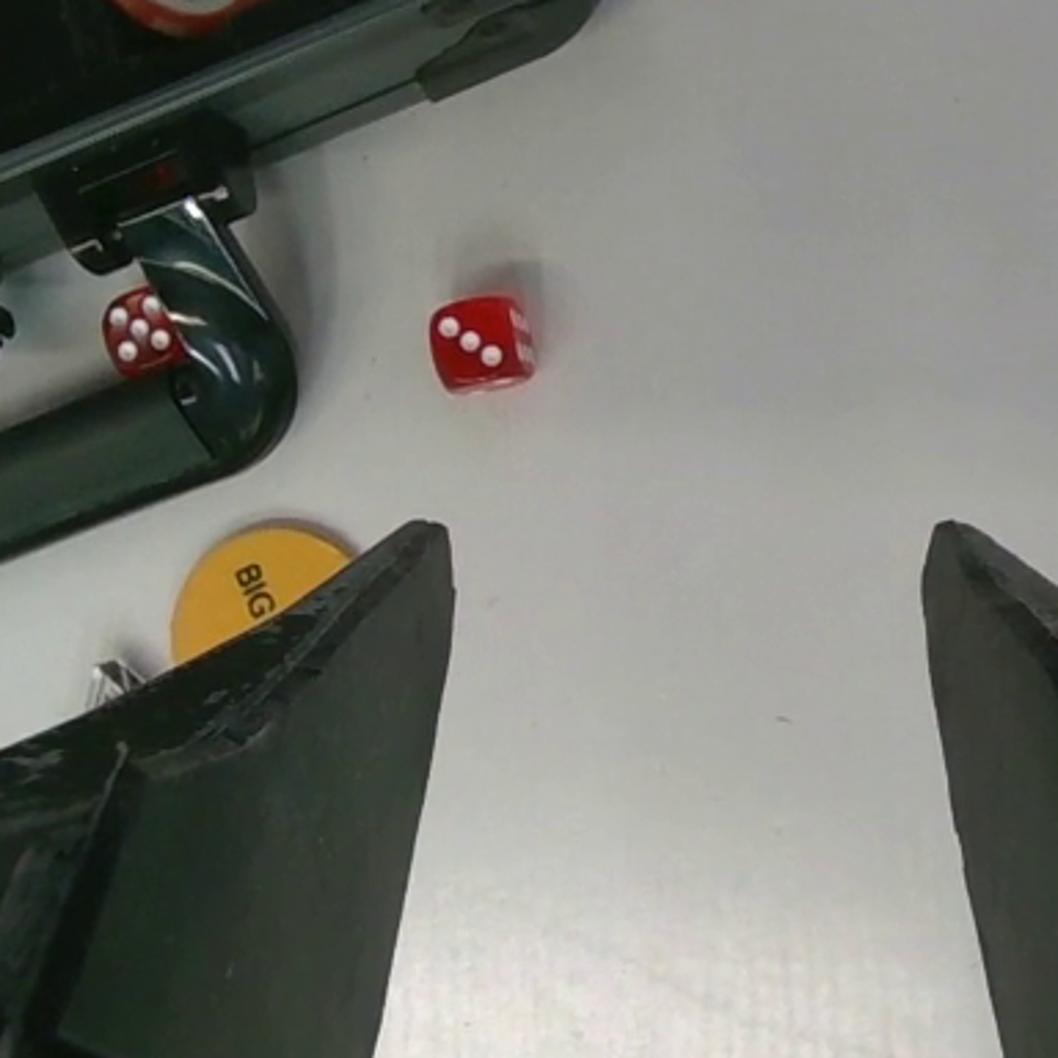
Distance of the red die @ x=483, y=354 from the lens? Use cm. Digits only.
24.1
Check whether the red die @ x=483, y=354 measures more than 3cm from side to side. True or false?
False.
